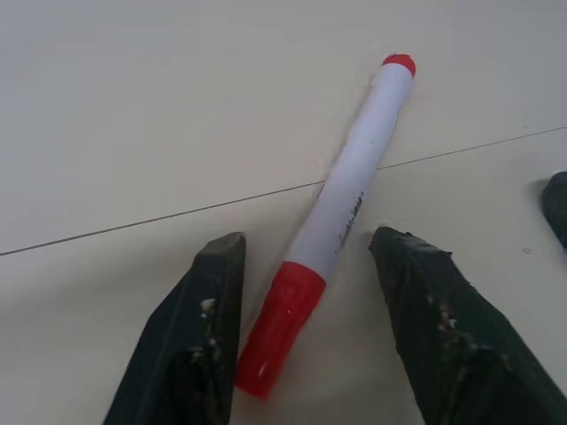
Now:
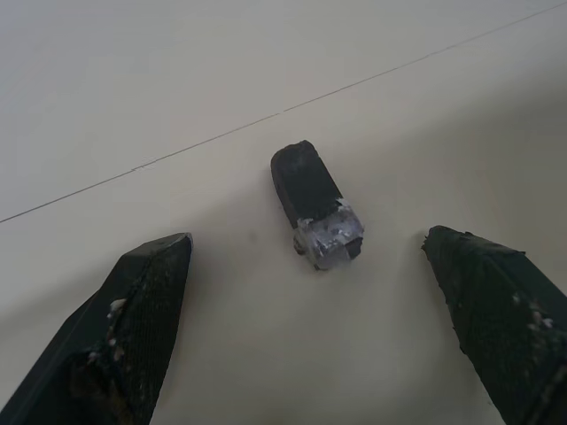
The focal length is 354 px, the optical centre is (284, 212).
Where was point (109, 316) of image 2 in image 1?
on the gripper
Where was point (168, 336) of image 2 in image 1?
on the gripper
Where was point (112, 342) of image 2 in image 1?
on the gripper
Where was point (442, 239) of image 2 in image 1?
on the gripper
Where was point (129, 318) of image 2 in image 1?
on the gripper
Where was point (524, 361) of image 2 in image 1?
on the gripper
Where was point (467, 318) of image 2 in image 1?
on the gripper
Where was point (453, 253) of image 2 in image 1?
on the gripper
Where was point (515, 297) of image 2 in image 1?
on the gripper
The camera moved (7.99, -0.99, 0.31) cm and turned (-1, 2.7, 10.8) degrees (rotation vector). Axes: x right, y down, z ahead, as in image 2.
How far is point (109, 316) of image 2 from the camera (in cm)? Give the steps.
Match in image 1: it moves with the camera, so can't triangulate
Depth ≈ 6.1 cm
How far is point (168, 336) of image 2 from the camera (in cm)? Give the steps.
Match in image 1: it moves with the camera, so can't triangulate
Depth ≈ 7.9 cm
